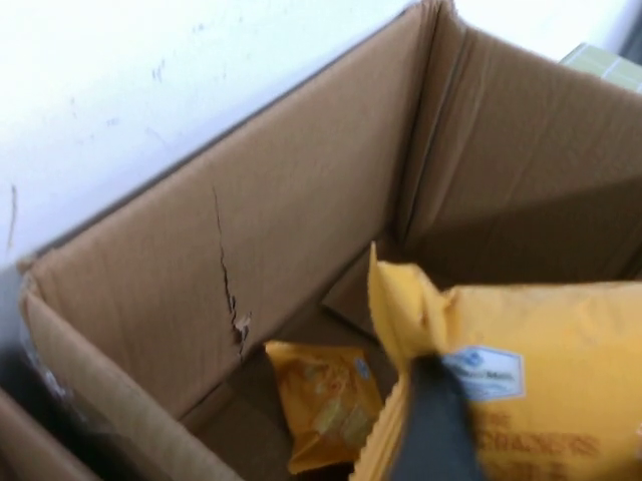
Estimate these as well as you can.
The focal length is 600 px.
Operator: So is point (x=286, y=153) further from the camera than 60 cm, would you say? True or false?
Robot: false
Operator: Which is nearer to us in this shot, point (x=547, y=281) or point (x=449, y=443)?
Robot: point (x=449, y=443)
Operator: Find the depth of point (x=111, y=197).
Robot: 25.4 cm
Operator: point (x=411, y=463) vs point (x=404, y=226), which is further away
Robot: point (x=404, y=226)
